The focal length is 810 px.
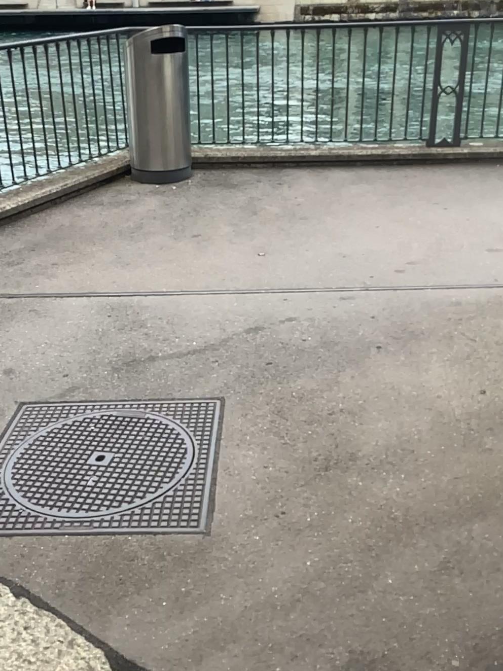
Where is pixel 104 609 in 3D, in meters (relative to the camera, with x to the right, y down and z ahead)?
(-0.39, 0.73, 2.21)

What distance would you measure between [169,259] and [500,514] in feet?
8.89

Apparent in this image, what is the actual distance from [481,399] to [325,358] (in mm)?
682

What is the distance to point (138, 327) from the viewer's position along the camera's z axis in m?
3.85

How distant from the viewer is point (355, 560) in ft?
7.72

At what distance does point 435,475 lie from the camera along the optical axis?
270cm

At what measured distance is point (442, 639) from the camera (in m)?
2.07

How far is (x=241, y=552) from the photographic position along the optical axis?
241 cm

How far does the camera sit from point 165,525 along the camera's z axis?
2541mm

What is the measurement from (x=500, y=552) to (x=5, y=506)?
153 centimetres

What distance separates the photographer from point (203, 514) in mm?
2581

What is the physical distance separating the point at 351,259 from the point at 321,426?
70.9 inches

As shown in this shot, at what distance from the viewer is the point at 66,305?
4128 mm

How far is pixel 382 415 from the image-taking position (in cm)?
307

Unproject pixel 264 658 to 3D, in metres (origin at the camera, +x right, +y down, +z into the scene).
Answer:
(0.03, 0.79, 2.04)

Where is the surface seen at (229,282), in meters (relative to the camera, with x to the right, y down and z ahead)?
(-0.12, -0.29, 4.34)
